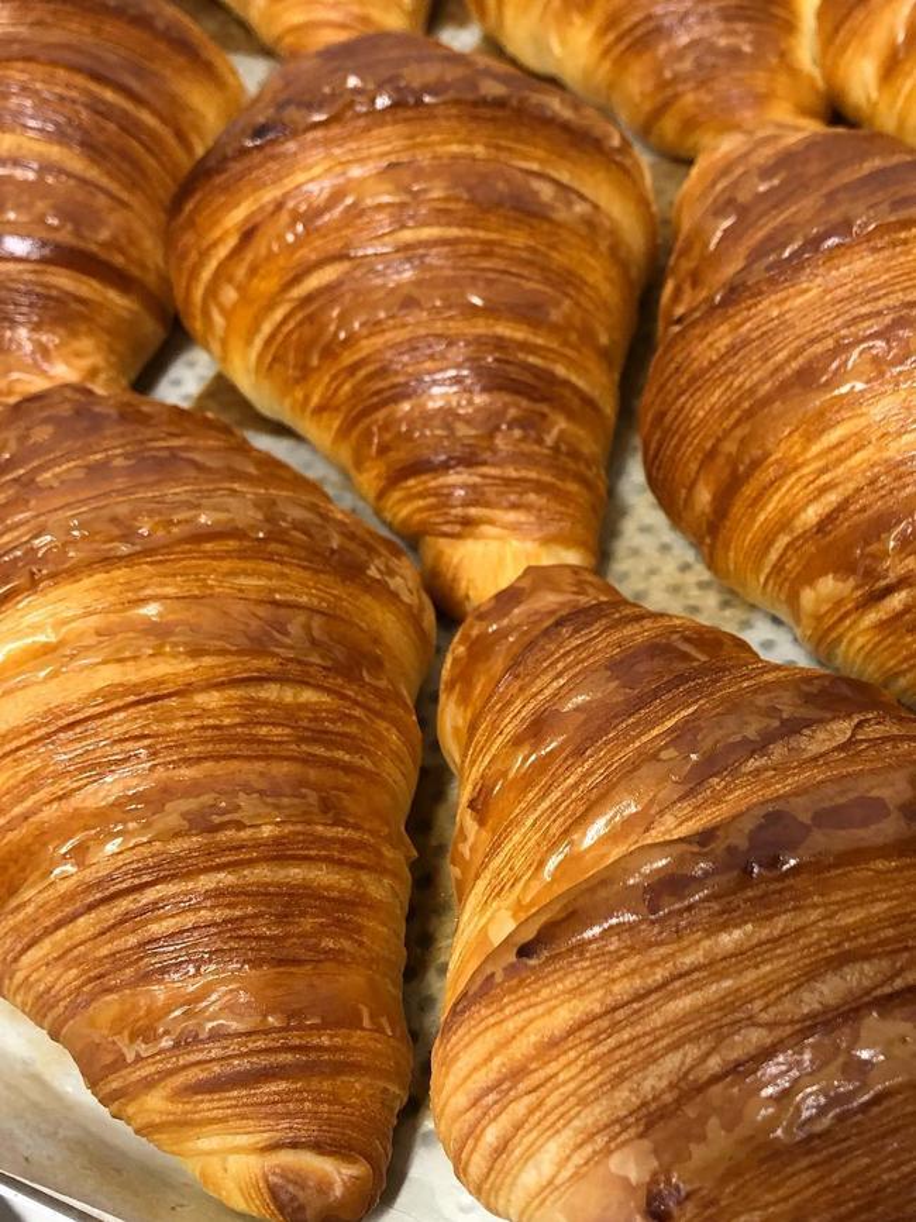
> What's the minimum gripper opening that fits around the baked pastry at 429,292?
About 8.5 cm.
> How far does the camera sit from the baked pastry at 429,292?
About 35.6 cm.
